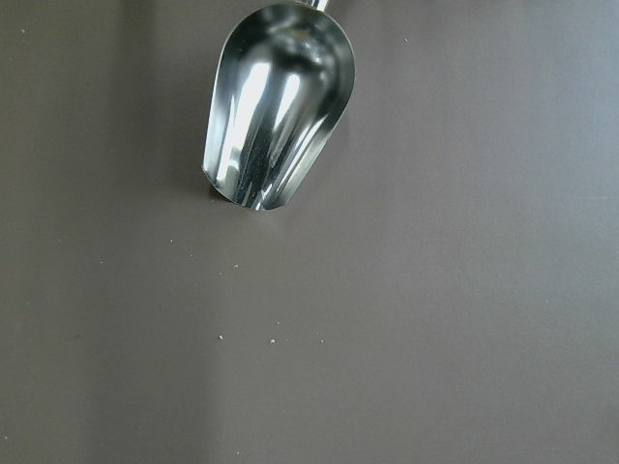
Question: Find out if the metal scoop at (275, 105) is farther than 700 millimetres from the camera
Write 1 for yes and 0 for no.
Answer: 0

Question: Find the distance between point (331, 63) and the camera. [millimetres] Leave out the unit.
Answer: 325

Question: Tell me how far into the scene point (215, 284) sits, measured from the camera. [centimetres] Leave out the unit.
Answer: 34.3

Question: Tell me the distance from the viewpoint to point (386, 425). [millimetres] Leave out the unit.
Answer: 344

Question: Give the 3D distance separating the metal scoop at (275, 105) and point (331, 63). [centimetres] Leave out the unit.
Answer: 5.1

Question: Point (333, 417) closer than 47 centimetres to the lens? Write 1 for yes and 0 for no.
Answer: 1

